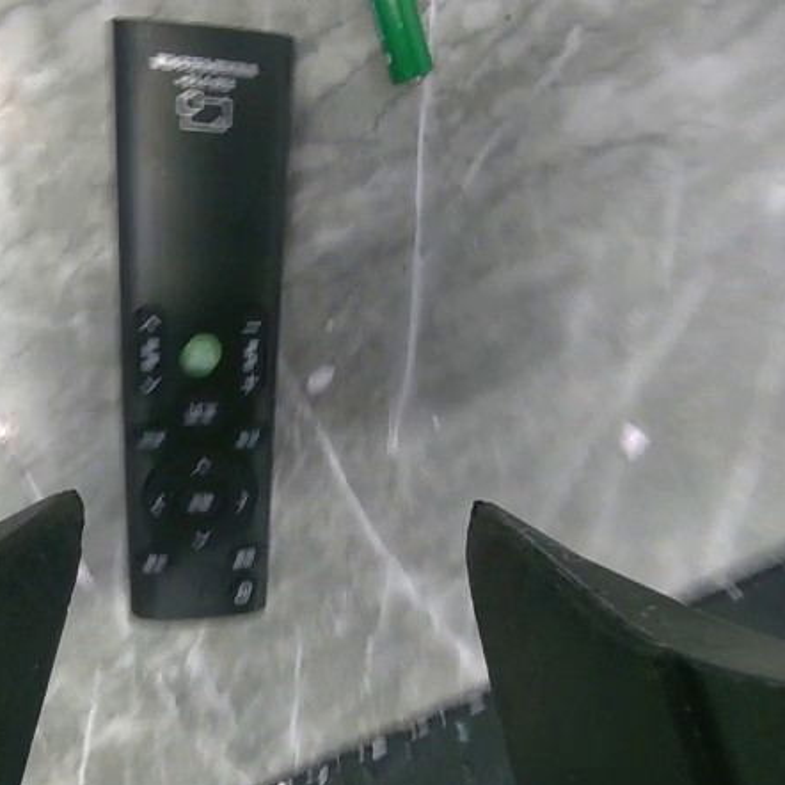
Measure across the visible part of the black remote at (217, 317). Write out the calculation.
Real span: about 3.8 cm
Opposite edges: (121, 320), (278, 316)
Apparent span = sqrt((278 - 121)^2 + (320 - 316)^2) = 157 px
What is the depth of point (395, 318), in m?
0.191
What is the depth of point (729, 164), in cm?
19.4
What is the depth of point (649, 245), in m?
0.198
